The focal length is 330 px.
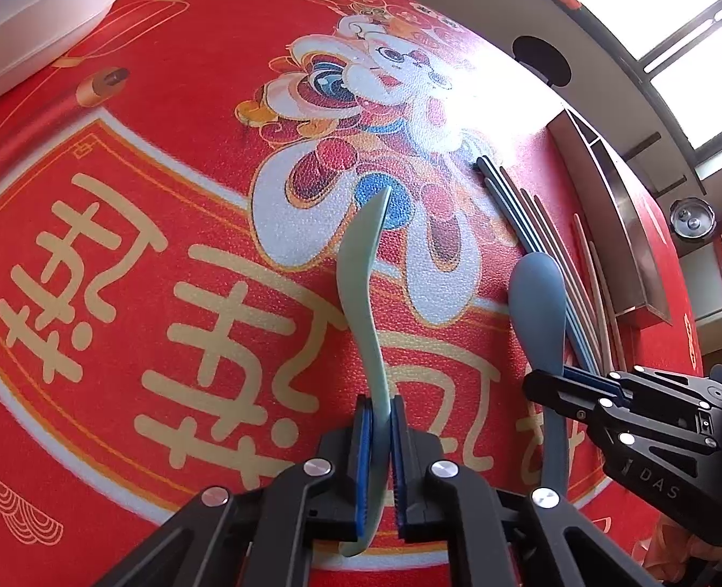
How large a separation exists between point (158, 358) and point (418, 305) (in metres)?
0.116

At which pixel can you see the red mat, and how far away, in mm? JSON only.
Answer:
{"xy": [110, 296], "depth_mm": 104}

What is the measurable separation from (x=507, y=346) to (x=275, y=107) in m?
0.194

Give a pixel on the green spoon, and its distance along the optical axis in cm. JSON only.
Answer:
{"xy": [360, 285], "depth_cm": 12.5}

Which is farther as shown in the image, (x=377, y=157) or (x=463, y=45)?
(x=463, y=45)

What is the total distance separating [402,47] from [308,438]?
1.155 ft

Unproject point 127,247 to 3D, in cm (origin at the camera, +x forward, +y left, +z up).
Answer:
(11.3, 9.8, 2.1)

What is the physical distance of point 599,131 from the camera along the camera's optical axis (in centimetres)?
106.4

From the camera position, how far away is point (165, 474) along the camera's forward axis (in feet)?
0.293

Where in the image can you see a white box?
[29,33]

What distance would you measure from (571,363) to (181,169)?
26.0 centimetres

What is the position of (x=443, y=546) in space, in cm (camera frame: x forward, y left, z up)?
(11.4, -3.7, -11.4)

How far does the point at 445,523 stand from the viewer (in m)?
0.060

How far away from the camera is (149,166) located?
129mm

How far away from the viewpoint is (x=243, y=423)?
10.8 centimetres

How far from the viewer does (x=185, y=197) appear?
131mm

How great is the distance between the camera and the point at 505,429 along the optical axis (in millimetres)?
150

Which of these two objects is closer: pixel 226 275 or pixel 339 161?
pixel 226 275

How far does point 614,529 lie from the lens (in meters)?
0.156
